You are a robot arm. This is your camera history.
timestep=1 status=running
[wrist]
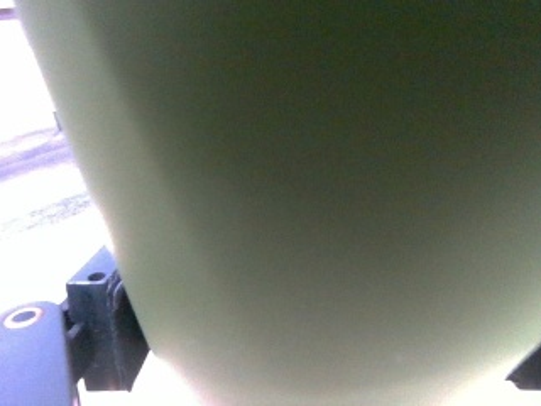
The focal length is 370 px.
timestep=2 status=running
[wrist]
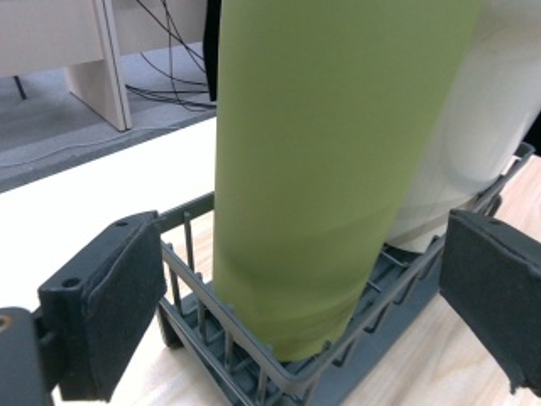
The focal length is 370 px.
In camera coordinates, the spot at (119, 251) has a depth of 77 mm.
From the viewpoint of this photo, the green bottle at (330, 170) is 100 mm away.
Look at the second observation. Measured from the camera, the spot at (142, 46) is 1640 mm away.
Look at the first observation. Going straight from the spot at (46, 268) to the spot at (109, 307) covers 321 mm.
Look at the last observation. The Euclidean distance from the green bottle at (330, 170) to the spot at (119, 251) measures 57 mm.
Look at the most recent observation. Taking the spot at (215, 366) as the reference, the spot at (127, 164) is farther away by 213 mm.
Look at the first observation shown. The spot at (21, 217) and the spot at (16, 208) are 68 mm apart.
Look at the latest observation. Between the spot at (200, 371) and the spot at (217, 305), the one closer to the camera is the spot at (217, 305).
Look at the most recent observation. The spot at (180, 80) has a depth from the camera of 2094 mm.
